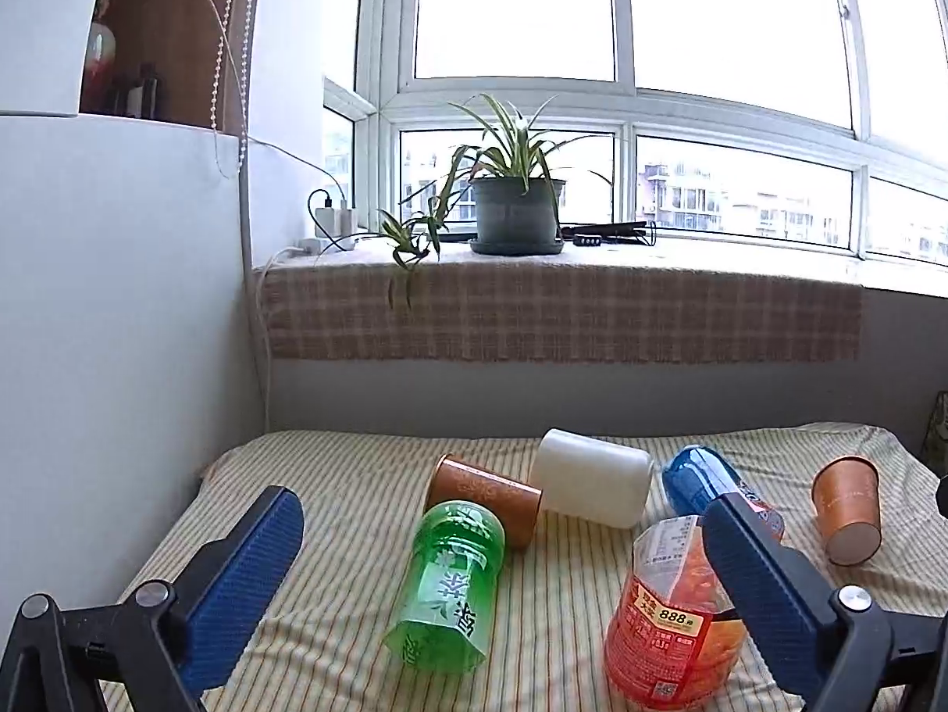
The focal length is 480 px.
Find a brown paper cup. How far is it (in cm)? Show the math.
Pixel: (486, 499)
Opposite edges: (432, 477), (535, 525)
Size in the image = √((535 - 432)² + (525 - 477)²) = 114 px
Real size ≈ 8.5 cm
Distance = focal length × real size / size in the image = 480 × 8.5 / 114 = 35.8 cm
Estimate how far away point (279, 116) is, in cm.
62.6
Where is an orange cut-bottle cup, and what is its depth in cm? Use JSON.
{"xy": [668, 632], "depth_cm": 19.4}
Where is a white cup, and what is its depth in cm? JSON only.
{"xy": [589, 477], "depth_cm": 37.1}
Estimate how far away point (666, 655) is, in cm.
19.6
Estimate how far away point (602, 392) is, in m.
0.64
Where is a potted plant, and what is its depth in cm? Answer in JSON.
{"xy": [517, 215], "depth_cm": 67.8}
